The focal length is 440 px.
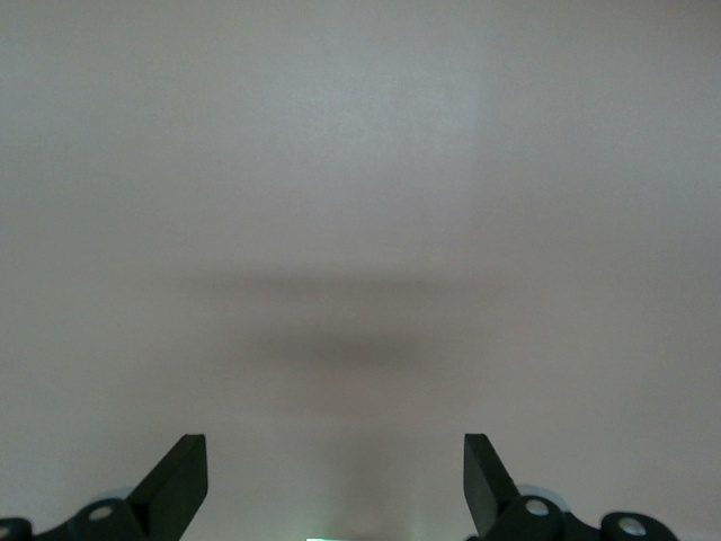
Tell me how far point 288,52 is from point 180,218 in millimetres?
243

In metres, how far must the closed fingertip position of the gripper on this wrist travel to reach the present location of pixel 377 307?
0.42

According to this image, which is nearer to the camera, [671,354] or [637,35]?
[637,35]

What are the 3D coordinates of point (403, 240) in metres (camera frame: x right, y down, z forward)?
(0.052, -0.045, 0.568)

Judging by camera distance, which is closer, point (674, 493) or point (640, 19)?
point (640, 19)

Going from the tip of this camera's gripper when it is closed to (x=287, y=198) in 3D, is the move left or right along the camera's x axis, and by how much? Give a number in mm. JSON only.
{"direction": "left", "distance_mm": 86}

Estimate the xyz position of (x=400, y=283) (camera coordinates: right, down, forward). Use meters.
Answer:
(0.048, 0.011, 0.581)

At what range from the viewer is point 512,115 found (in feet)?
1.76

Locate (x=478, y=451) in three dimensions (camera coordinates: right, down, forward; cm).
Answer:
(3.5, 5.4, 13.3)

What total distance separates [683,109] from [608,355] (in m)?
0.33

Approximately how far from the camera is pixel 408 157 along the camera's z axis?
545 millimetres

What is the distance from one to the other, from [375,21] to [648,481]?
29.86 inches

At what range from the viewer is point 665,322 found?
604mm

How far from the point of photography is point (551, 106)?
537 millimetres

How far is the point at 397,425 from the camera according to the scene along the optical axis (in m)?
0.63

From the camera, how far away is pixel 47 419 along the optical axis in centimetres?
60.9

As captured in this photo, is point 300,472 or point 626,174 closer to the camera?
point 626,174

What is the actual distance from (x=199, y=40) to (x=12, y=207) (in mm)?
316

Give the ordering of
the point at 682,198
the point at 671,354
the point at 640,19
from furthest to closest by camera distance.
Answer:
the point at 671,354
the point at 682,198
the point at 640,19

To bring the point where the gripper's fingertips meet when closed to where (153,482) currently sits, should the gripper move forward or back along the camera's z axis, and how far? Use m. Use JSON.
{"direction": "back", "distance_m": 0.043}

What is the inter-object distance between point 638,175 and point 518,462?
435 millimetres

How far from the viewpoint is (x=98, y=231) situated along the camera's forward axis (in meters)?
0.55

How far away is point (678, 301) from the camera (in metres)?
0.60

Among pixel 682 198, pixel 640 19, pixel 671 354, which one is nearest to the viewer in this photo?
pixel 640 19

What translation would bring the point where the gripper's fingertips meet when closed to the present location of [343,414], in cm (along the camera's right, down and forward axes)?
(-1.9, 13.5, 45.6)

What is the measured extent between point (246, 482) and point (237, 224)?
0.38 m

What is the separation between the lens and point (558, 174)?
556 mm
